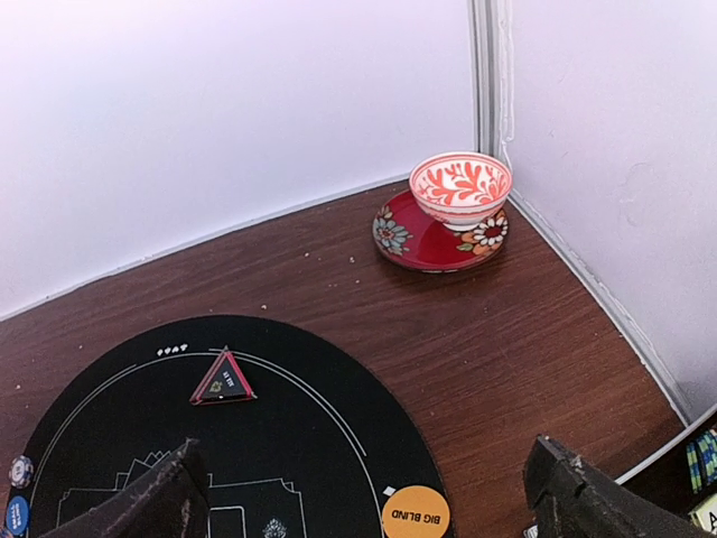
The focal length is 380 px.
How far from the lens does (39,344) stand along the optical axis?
424 mm

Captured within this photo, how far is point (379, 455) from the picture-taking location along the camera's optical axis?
10.70 inches

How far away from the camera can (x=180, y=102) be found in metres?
0.408

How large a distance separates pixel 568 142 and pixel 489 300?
0.215 metres

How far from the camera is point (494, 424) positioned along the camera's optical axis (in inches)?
10.80

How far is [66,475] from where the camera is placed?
275 millimetres

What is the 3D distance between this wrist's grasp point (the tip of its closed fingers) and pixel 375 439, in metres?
0.207

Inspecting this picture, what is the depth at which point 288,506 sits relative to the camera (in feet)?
0.824

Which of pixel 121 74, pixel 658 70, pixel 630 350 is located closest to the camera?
pixel 658 70

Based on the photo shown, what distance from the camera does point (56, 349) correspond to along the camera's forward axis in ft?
1.355

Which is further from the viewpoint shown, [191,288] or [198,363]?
[191,288]

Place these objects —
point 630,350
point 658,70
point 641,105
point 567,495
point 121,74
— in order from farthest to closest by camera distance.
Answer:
point 121,74 > point 630,350 > point 641,105 > point 658,70 > point 567,495

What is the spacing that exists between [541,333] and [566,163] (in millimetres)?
220

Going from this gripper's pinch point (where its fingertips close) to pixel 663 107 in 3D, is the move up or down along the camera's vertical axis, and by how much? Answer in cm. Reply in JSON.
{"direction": "up", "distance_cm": 18.9}

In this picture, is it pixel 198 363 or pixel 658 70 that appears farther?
pixel 198 363

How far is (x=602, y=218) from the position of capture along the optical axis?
0.371 meters

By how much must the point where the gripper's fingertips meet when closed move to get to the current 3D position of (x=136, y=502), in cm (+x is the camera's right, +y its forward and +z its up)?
(-4.9, -3.3, 0.5)

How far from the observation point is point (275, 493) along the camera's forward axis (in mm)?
259

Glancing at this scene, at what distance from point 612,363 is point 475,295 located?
153mm

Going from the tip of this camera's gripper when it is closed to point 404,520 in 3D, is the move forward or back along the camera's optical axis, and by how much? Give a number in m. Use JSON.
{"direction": "forward", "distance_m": 0.136}

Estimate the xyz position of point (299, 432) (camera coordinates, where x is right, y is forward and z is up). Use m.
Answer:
(-0.054, 0.296, -0.139)

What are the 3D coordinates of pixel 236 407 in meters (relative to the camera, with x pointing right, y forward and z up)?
(-0.117, 0.320, -0.130)

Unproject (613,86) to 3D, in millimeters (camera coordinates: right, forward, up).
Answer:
(238, 282, 171)

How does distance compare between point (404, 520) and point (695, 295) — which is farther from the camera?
point (695, 295)

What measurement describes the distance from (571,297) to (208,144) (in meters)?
0.470

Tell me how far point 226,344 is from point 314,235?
0.589ft

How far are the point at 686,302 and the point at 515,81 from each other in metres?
0.343
